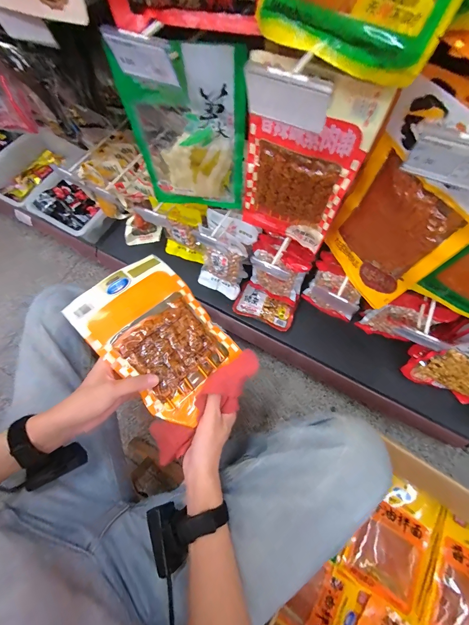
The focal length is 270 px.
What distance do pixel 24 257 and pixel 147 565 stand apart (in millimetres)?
1261

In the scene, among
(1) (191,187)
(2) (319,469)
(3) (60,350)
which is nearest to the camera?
(2) (319,469)

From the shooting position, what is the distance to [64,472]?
1.210ft

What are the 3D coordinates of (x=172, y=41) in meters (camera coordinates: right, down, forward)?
(-0.070, -0.306, 0.299)

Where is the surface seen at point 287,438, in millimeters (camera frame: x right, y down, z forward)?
(76, 182, 382)

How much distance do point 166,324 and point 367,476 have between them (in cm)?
32.7

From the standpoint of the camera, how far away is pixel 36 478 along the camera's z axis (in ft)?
1.143

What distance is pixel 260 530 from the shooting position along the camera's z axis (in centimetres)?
32.5

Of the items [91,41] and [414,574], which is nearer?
[91,41]

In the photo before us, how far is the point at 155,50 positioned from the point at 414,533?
103.9 centimetres

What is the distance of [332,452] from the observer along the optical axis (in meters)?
0.338

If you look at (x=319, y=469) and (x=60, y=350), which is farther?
(x=60, y=350)

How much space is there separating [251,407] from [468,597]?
61.0 centimetres

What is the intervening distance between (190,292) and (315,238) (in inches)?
9.52

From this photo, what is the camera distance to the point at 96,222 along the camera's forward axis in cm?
87.2

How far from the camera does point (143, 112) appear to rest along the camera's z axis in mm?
405

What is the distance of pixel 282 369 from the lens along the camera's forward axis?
849mm

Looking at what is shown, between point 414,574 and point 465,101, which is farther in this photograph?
point 414,574

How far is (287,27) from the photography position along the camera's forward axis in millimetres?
247

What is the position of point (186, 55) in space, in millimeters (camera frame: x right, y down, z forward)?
(-56, -303, 312)

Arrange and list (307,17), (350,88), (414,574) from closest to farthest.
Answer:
(307,17)
(350,88)
(414,574)

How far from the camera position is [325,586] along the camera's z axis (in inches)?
25.04

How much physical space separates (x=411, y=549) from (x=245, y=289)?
77.1 centimetres
